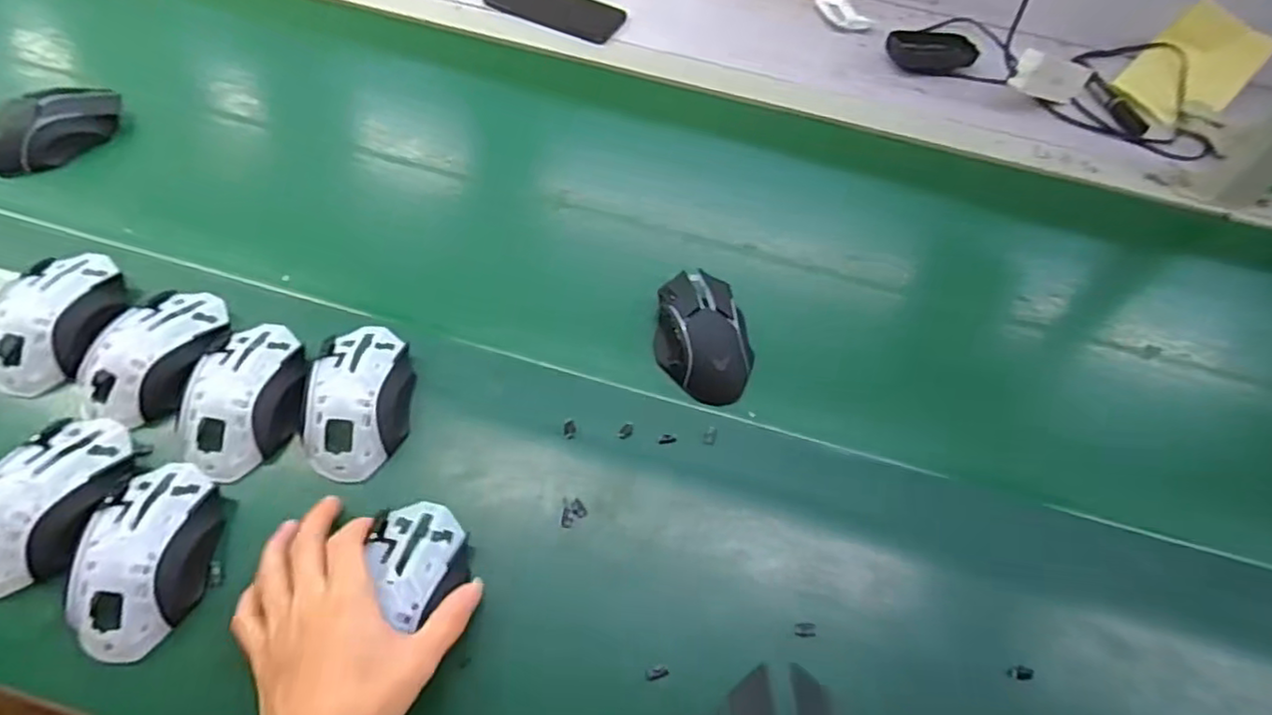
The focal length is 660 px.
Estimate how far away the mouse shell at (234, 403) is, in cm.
46.3
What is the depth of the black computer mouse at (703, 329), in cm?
52.8
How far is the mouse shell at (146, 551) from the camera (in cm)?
40.6
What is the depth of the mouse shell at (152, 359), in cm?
47.4
